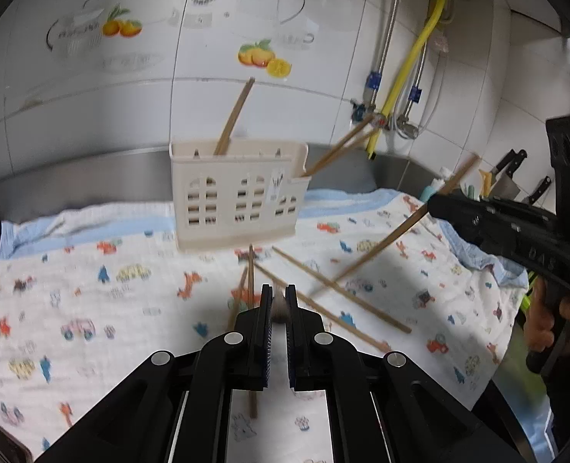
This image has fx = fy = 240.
The segment joining the printed cloth at [85, 291] and the cream utensil holder at [239, 203] has a length of 24 centimeters.
For pixel [321, 351] versus the printed cloth at [85, 291], closer to the camera is pixel [321, 351].
The range from the camera to the cream utensil holder at [239, 203] is 30 centimeters.
The Euclidean distance from pixel [245, 358] to pixel [136, 211] measures 35 centimeters.
